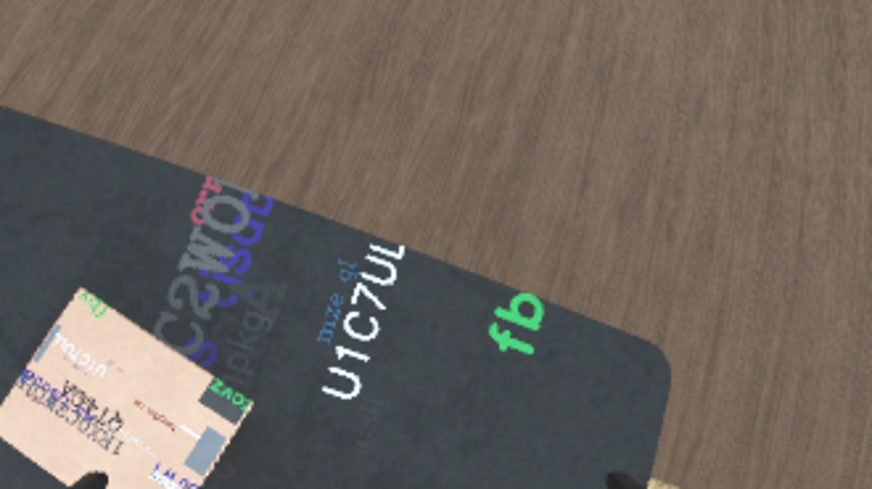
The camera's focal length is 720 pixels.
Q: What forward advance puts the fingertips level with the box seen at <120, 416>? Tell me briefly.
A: Something like 9.8 cm.
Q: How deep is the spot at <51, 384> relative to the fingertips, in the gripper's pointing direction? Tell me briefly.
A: Estimated 9.9 cm.
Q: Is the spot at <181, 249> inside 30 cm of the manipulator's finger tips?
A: yes
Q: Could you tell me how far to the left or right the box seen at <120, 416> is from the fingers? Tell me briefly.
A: Approximately 8.6 cm left.
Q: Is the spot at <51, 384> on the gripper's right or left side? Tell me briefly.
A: From what I can see, left.
